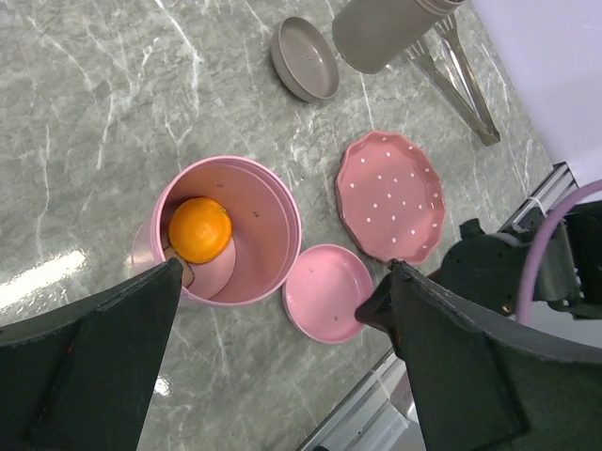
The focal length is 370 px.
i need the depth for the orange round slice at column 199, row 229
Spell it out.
Thirty-four centimetres.
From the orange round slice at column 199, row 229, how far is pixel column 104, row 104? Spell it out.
Seventeen centimetres.
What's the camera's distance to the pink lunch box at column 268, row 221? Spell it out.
Thirty-one centimetres.
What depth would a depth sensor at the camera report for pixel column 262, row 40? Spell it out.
Forty-eight centimetres.
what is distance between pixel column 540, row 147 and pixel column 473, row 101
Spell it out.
Twenty-two centimetres.
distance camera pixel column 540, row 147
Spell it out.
Seventy-eight centimetres.
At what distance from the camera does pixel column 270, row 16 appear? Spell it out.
Forty-nine centimetres.
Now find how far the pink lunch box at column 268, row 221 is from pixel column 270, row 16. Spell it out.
Thirty-three centimetres.
